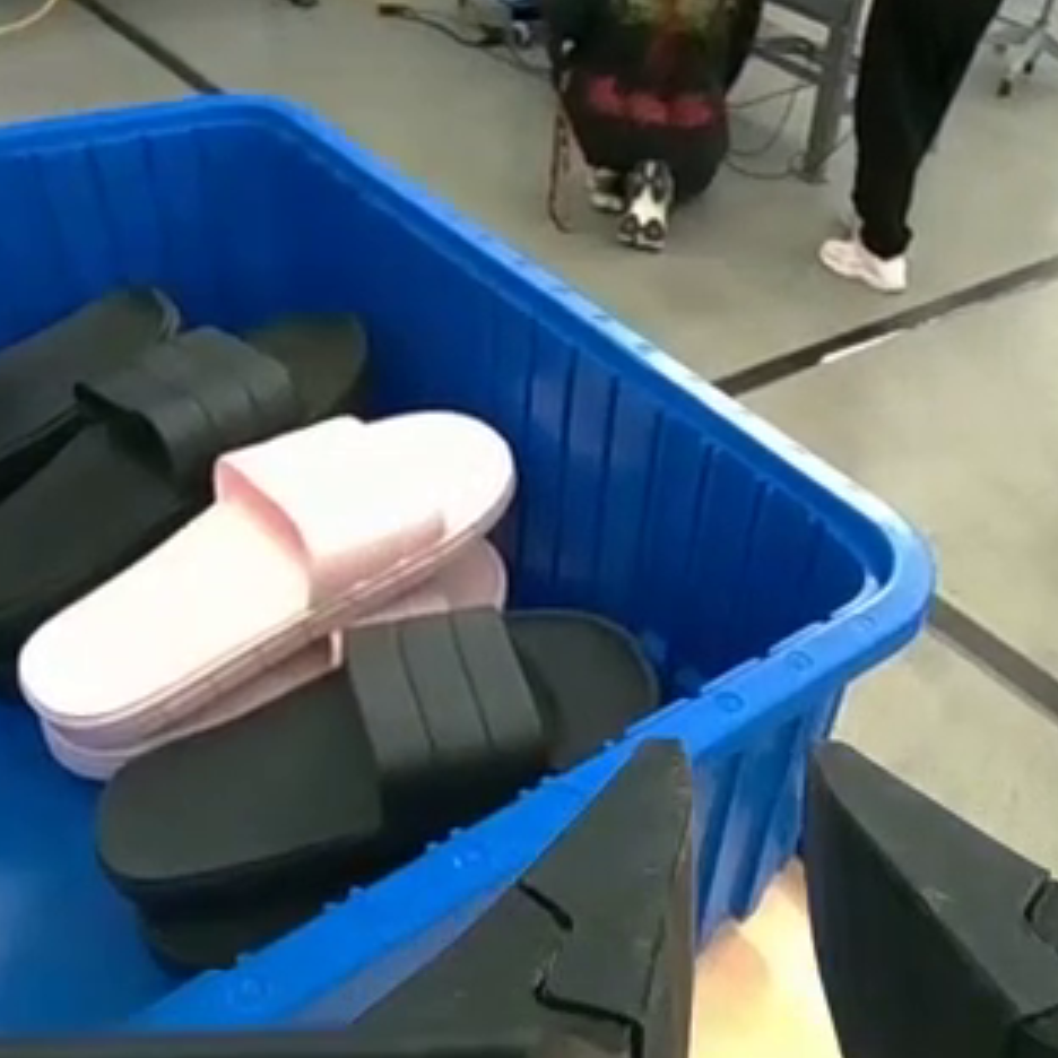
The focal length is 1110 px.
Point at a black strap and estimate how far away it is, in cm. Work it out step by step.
Position in the image: (201, 398)
Edges: (125, 441), (275, 363)
Size in pixels = √((275 - 125)² + (441 - 363)²) = 169 px
Actual size ≈ 8.7 cm
Depth = focal length · actual size / size in pixels = 1110 · 8.7 / 169 = 57.1 cm
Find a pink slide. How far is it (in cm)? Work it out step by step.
Position in the image: (357, 500)
Edges: (25, 689), (487, 425)
Size in pixels = √((487 - 25)² + (689 - 425)²) = 532 px
Actual size ≈ 25.0 cm
Depth = focal length · actual size / size in pixels = 1110 · 25.0 / 532 = 52.2 cm
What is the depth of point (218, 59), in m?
3.834
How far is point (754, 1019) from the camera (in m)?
0.484
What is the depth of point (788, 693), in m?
0.360
